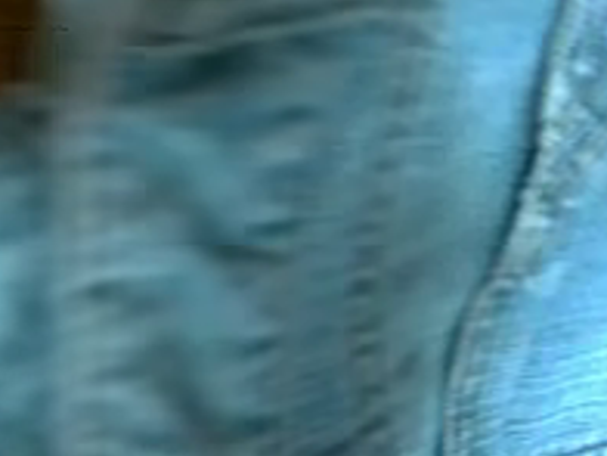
(1) camera to the surface at (x=441, y=324) distance pls
Solution: ~8.8 inches
(2) Order the surface at (x=7, y=286) and the surface at (x=459, y=296) by distance to the camera: which is closest?
Solution: the surface at (x=7, y=286)
(3) Estimate the extra distance from the camera to the surface at (x=456, y=280) compared with the surface at (x=66, y=178).
Solution: ~2.4 inches
(4) I want to know how far the surface at (x=94, y=451) is from the camera.
Solution: ~7.0 inches
(5) I need to know if the surface at (x=66, y=423) is closer than 9 inches to the camera. Yes or no?
Solution: yes
